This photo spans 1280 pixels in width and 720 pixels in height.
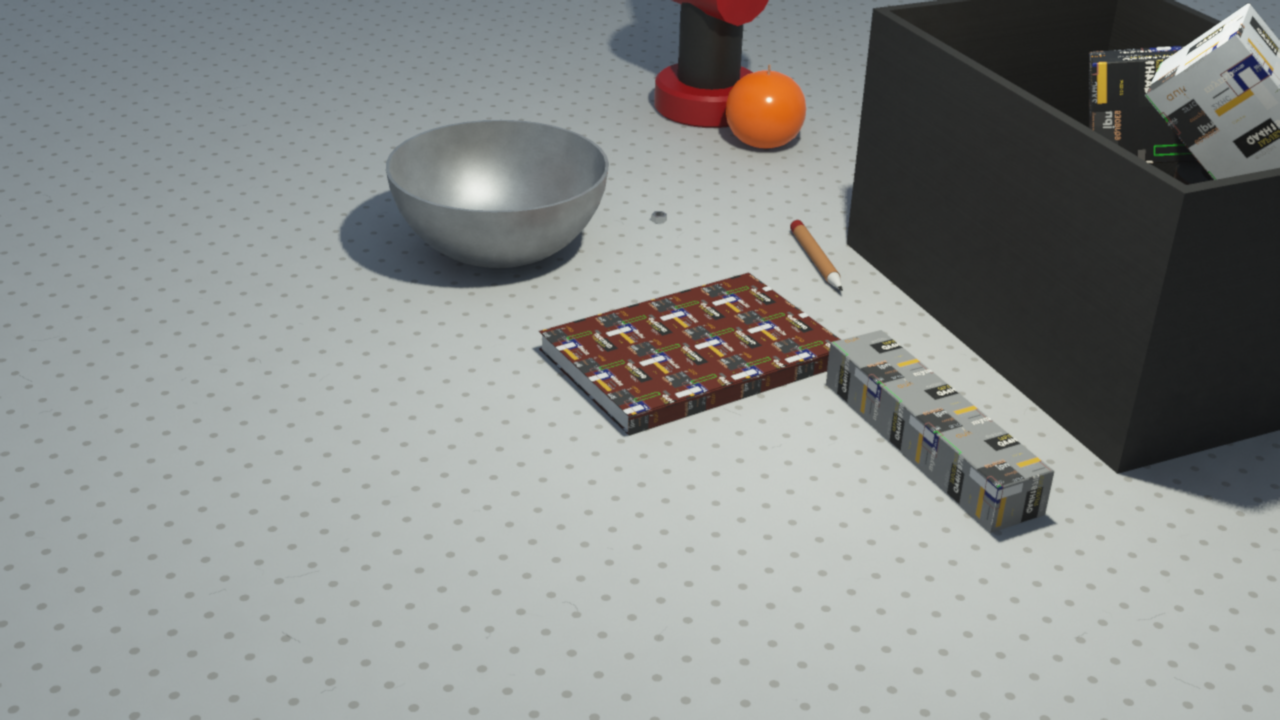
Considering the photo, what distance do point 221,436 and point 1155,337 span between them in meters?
0.655

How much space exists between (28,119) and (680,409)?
2.778ft

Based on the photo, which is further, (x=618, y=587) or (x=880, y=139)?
(x=880, y=139)

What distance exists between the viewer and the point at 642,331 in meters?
1.184

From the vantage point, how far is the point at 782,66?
1.741m

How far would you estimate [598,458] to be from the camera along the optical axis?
41.94 inches

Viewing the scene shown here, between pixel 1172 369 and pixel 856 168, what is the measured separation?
378mm

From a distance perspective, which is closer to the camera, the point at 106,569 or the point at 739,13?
the point at 106,569

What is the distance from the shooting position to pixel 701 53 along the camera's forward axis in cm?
155.9

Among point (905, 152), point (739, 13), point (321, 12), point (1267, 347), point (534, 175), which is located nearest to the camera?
point (1267, 347)

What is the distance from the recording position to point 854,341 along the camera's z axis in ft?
3.733

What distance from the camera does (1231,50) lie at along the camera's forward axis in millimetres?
1017

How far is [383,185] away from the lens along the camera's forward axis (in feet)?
4.718

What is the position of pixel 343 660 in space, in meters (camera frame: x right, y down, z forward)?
(-0.175, 0.177, 0.884)

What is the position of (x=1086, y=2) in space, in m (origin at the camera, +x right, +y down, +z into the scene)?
(0.394, -0.316, 1.322)

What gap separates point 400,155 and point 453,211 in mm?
133

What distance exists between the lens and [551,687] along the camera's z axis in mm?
870
